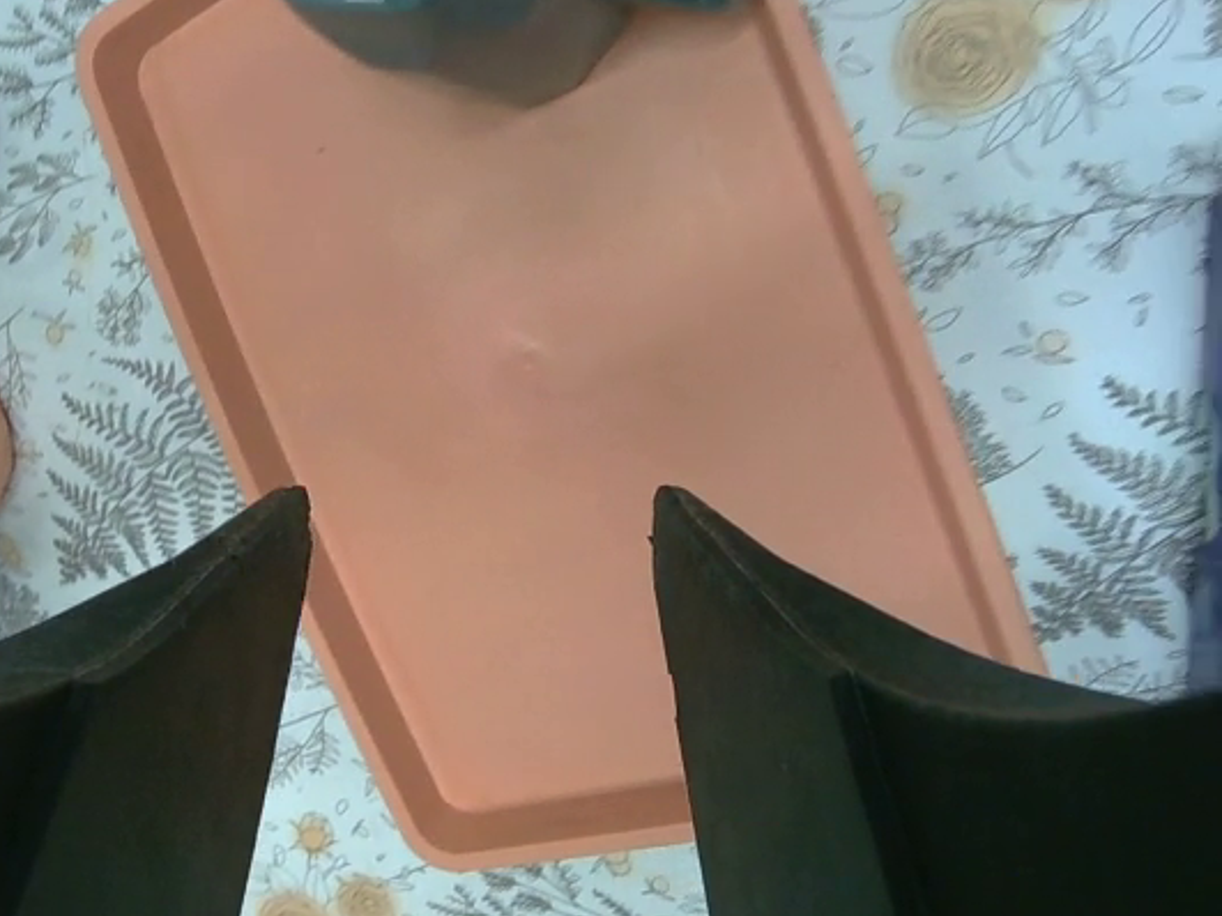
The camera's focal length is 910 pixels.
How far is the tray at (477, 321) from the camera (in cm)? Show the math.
Real size ≈ 22.6 cm
Opposite edges: (235, 467), (876, 218)
Size in pixels = √((876 − 235)² + (467 − 218)²) = 688 px
Distance = focal length × real size ÷ size in pixels = 910 × 22.6 ÷ 688 = 29.9 cm
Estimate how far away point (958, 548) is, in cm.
28.0
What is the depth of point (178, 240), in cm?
32.8
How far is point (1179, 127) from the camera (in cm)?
25.7
